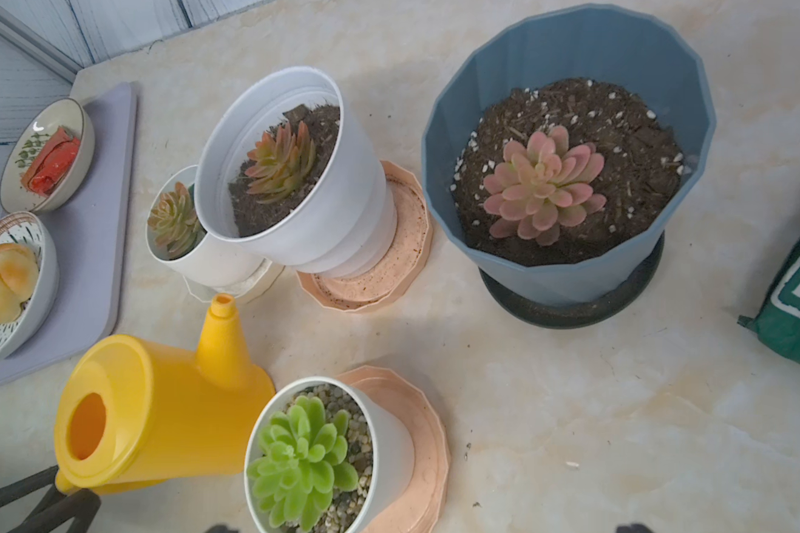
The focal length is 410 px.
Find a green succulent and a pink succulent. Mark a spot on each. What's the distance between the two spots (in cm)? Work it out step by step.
Green succulent: at (301, 469), depth ≈ 21.3 cm
Pink succulent: at (544, 196), depth ≈ 20.7 cm
Gap in the image plane ≈ 18.2 cm
Depth gap = 21.3 − 20.7 = 0.6 cm
Distance = √(gap in the image plane² + depth gap²) = √(18.2² + 0.6²) = 18.2 cm
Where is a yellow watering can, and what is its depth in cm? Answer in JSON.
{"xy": [159, 408], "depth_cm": 25.5}
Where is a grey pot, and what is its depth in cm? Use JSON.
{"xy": [612, 44], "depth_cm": 21.1}
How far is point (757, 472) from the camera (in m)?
0.234
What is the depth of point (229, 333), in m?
0.288
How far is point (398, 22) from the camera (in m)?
0.433
